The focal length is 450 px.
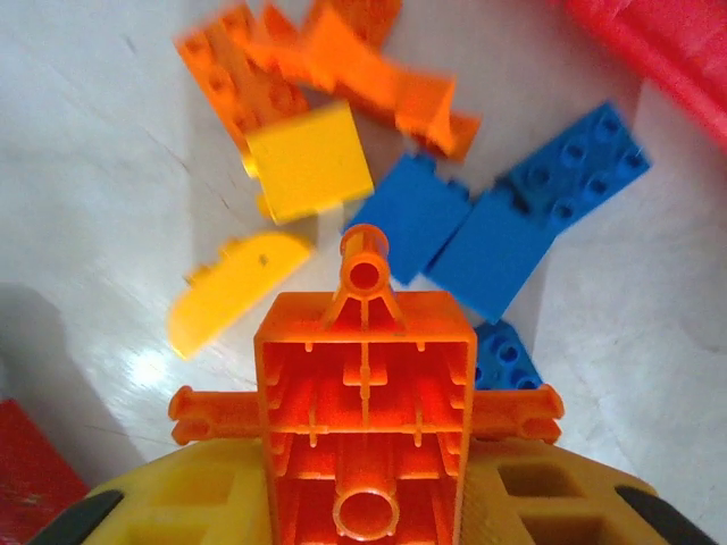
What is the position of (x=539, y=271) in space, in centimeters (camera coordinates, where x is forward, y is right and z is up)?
(19.5, 7.9, 0.1)

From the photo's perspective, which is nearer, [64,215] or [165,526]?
[165,526]

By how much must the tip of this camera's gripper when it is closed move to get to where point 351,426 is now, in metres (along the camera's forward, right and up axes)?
(-0.027, -0.002, 0.013)

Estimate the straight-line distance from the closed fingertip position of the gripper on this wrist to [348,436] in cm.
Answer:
2.3

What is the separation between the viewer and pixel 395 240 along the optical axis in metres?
0.162

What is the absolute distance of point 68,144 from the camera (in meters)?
0.188

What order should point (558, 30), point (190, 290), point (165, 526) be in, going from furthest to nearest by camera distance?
point (558, 30) → point (190, 290) → point (165, 526)

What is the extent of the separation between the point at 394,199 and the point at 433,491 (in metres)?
0.107

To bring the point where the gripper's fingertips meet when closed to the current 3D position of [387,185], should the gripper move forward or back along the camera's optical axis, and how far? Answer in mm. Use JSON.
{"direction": "forward", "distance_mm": 67}

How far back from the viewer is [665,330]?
19.8cm

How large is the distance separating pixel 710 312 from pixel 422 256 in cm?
14.0

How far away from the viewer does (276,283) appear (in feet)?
0.538

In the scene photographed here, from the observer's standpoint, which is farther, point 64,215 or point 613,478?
point 64,215

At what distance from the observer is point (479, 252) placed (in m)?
0.163

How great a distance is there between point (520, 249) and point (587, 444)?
0.107m

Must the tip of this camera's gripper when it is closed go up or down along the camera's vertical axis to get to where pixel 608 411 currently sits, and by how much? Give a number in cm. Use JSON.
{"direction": "down", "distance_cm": 2.8}

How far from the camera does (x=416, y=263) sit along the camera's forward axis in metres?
0.163

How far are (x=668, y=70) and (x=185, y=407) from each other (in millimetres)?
185

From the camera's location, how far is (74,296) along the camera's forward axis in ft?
0.641

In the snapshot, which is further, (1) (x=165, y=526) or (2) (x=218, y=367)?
(2) (x=218, y=367)

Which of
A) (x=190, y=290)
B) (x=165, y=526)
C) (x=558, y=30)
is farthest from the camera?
(x=558, y=30)

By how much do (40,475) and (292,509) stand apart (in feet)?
0.532

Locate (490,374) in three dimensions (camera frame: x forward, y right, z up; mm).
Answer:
(178, 53, -40)

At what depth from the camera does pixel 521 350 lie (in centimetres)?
17.9

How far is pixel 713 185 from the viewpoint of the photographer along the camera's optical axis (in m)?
0.191

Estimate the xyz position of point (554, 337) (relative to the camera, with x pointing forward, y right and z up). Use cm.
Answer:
(19.8, 8.8, -2.8)

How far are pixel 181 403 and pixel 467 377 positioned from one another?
0.150 feet
